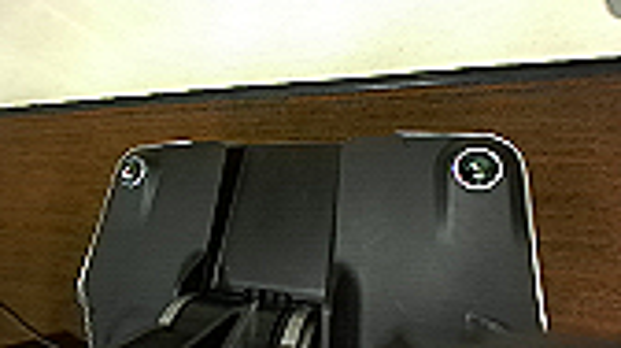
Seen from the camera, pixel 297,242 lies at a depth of 48 centimetres.
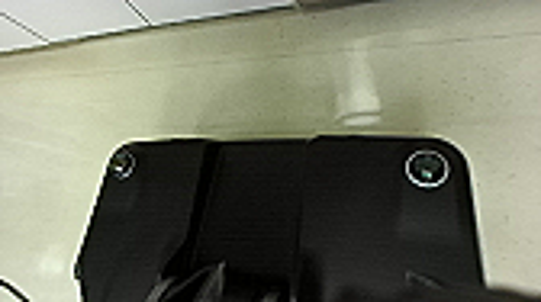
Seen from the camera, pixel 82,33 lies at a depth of 101 centimetres.
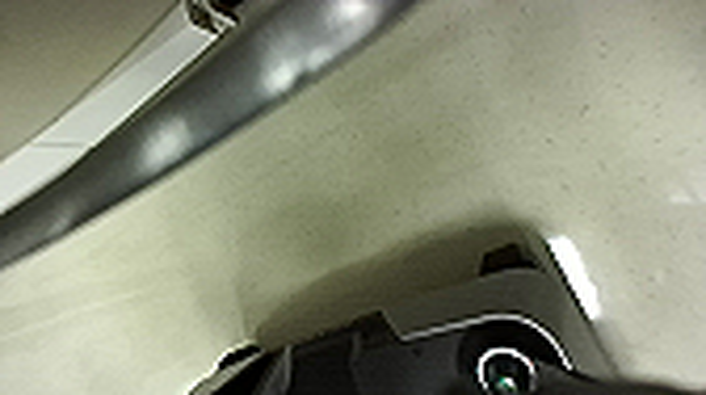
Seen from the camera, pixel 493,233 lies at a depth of 64 centimetres.
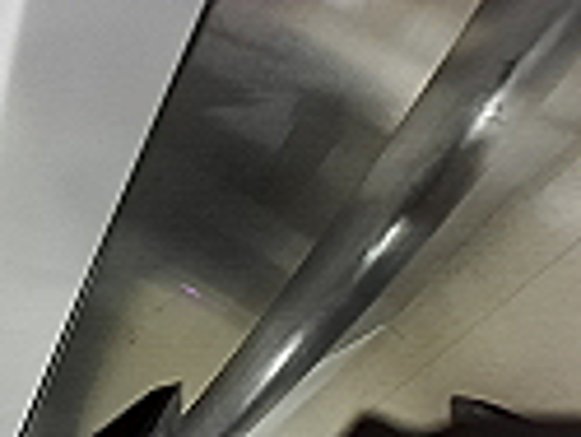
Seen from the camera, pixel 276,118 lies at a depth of 17 centimetres.
